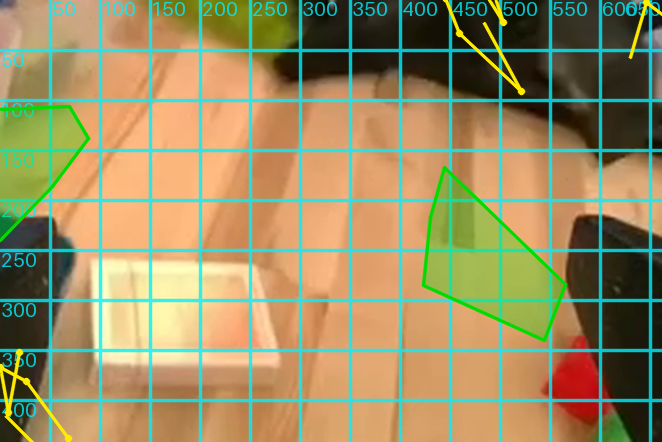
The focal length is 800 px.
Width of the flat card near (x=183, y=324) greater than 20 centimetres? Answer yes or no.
no

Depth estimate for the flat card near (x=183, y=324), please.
about 39.8 centimetres

